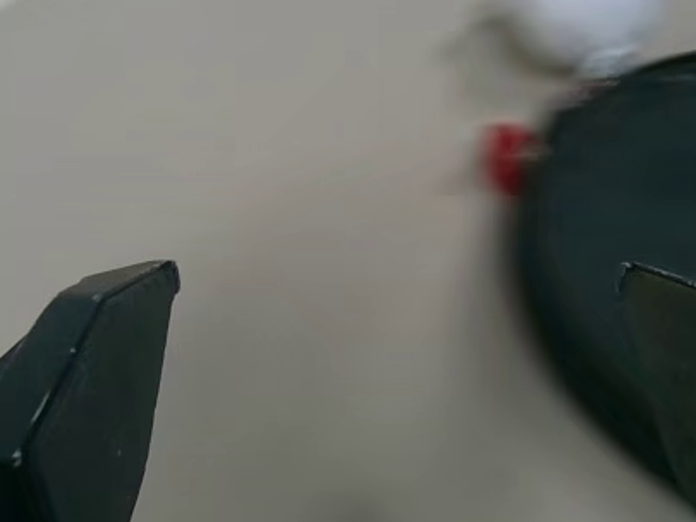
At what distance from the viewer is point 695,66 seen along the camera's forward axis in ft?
0.756

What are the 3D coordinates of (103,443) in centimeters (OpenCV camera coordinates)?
(-2.6, 1.9, 7.2)

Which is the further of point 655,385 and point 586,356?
point 586,356

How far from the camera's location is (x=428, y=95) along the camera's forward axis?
27.3cm

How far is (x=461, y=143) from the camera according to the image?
253 millimetres

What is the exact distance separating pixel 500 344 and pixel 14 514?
15.6 cm

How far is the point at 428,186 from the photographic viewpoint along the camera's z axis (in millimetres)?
242

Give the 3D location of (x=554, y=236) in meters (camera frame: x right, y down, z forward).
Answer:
(0.059, -0.007, 0.195)

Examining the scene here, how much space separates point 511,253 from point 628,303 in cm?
11.0

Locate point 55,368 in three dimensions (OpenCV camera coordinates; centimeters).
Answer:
(-2.8, 1.0, 6.6)

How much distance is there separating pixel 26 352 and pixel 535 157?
18.2 centimetres

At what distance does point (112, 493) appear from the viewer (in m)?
0.074

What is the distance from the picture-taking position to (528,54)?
277 millimetres

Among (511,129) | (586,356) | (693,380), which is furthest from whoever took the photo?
(511,129)

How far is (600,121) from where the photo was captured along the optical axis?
0.722 ft

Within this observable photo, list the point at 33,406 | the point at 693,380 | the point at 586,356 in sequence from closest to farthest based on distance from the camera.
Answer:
1. the point at 33,406
2. the point at 693,380
3. the point at 586,356

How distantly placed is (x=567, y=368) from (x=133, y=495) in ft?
0.418

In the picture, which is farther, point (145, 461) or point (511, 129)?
point (511, 129)

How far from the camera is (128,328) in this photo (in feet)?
0.267

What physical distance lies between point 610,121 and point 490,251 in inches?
2.31

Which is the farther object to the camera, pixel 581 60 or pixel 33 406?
pixel 581 60

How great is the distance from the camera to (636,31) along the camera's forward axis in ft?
0.844
